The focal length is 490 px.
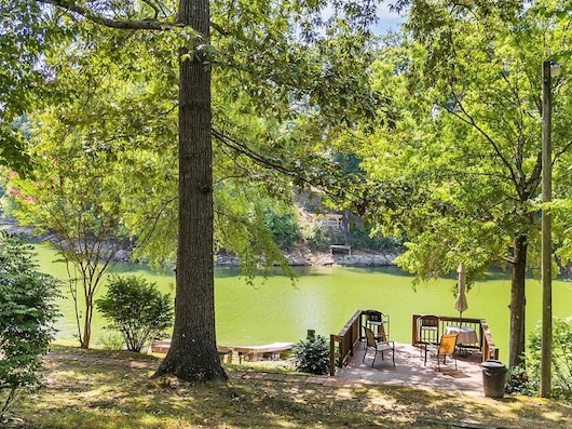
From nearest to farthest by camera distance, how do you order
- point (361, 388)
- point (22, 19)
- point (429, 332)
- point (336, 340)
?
point (22, 19) → point (361, 388) → point (336, 340) → point (429, 332)

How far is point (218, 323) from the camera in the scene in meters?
15.3

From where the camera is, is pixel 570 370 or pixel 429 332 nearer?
pixel 570 370

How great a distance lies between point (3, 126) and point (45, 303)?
8.18 feet

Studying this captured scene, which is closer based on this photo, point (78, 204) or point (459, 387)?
point (459, 387)

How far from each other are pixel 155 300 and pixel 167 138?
337 cm

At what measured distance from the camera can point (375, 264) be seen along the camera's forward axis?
1348 inches

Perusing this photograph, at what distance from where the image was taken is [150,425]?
3878 mm

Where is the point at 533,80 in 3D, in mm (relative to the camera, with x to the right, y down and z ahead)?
(3955, -2137, 7715)

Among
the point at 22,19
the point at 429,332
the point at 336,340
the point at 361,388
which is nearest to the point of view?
the point at 22,19

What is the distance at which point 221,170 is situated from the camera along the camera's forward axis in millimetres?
8743

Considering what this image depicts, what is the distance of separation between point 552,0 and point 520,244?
162 inches

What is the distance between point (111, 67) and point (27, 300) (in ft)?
15.2

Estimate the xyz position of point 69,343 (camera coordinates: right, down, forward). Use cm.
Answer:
(-448, 266, 1044)

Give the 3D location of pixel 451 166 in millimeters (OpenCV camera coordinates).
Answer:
(2853, -818, 8390)

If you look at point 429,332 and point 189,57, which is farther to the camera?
point 429,332

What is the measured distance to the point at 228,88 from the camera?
7578 millimetres

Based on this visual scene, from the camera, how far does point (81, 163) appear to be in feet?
23.6

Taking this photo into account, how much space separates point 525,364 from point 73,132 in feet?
27.5

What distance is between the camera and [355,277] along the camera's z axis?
28119 mm

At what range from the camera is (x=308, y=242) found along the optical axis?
3480cm

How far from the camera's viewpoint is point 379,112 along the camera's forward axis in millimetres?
5331

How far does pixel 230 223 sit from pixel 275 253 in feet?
3.59
